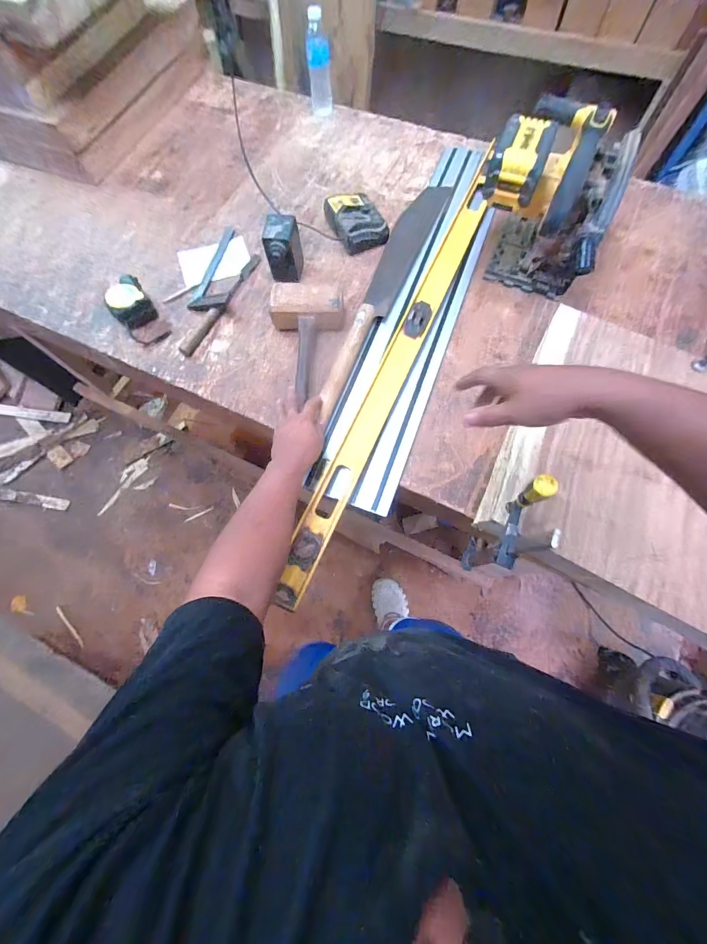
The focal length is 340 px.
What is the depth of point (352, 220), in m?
0.78
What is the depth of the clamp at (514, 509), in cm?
53.7
